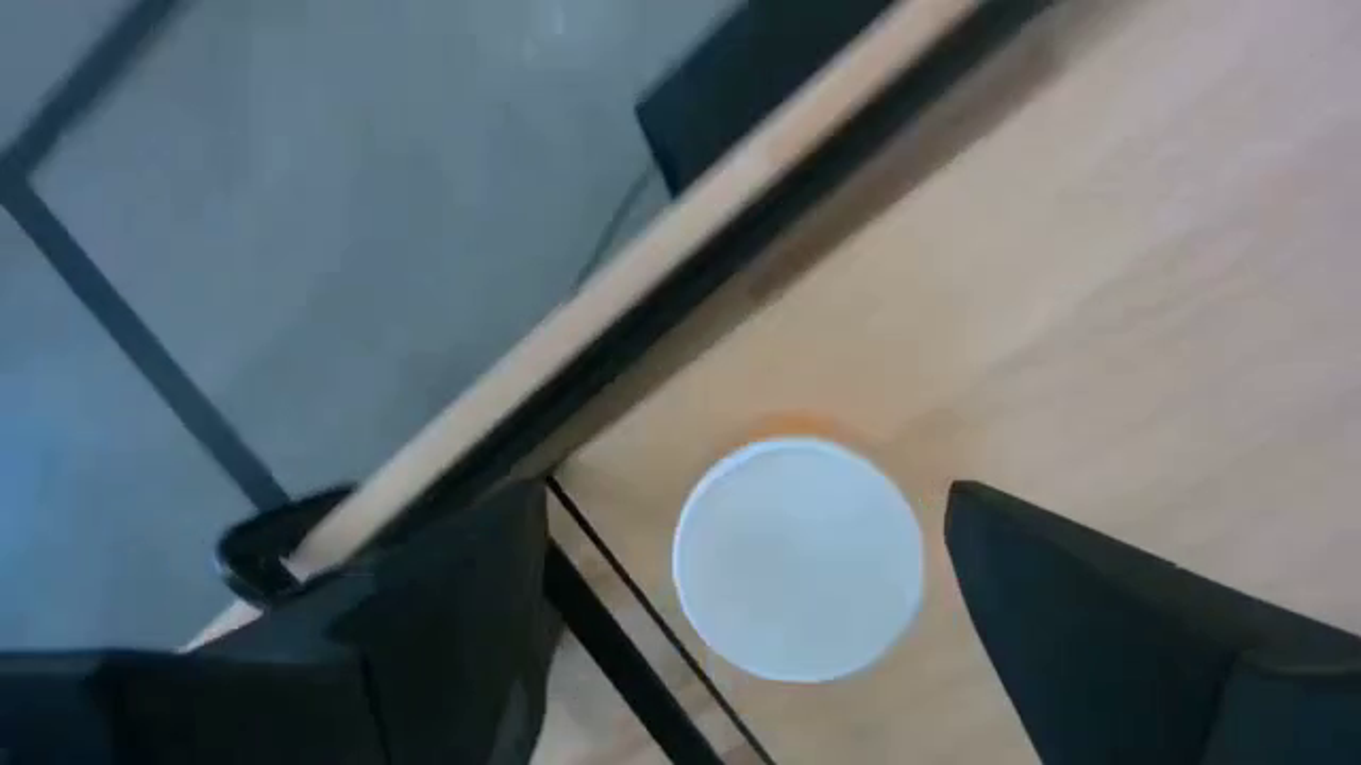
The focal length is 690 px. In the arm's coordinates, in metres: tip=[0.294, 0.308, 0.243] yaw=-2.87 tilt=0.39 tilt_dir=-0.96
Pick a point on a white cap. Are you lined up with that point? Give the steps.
White cap: at (798, 557)
Going straight down, the gripper lands at: (754, 495)
Offset right in the picture ≈ 0.008 m
Offset up in the picture ≈ -0.012 m
Picture right, in the arm's axes = (cos(yaw), sin(yaw)) = (cos(-2.87), sin(-2.87)) = (-0.963, -0.268)
Picture up, in the arm's axes = (-sin(yaw), cos(yaw)) = (0.268, -0.963)
Move = offset right × picture right + offset up × picture up = 0.008 × (-0.963, -0.268) + (-0.012) × (0.268, -0.963) = (-0.011, 0.009) m
Target = tip + move = (0.294, 0.308) + (-0.011, 0.009) = (0.283, 0.317) m
Length of the move = √((-0.011)² + 0.009²) = 0.014 m
Lined up (within 0.02 m)? 0.014 < 0.02, so yes
